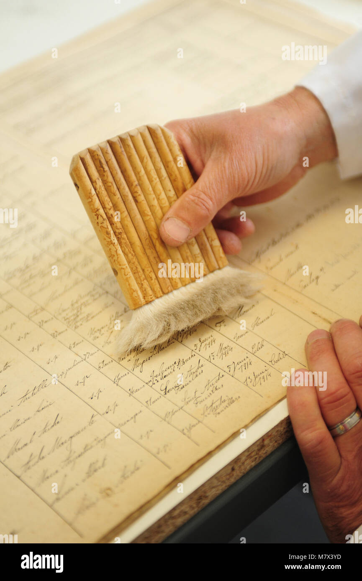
- What's the depth to the brush @ column 137, row 243? Reply in plain English.
- The brush @ column 137, row 243 has a depth from the camera of 20.0 inches.
- Guess how far the surface at column 54, row 490 is from the lens. Reply in plain English.
- The surface at column 54, row 490 lies at roughly 17.4 inches from the camera.
- How far from the camera would you say the surface at column 127, row 438 is? Reply in plain English.
- The surface at column 127, row 438 lies at roughly 18.1 inches from the camera.
- Guess how far the surface at column 126, row 177 is from the lens. Reply in plain English.
- The depth at the surface at column 126, row 177 is 19.8 inches.
- What distance is the surface at column 323, row 306 from the camera at? Reply in plain English.
- The surface at column 323, row 306 appears at a camera distance of 20.7 inches.
